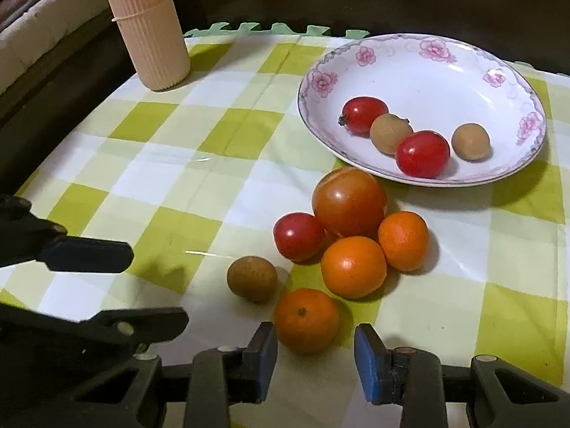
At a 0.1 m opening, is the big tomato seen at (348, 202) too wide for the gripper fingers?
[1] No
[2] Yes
[1]
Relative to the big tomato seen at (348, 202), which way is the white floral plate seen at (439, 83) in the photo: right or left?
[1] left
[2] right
[2]
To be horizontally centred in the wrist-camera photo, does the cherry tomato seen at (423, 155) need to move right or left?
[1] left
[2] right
[1]
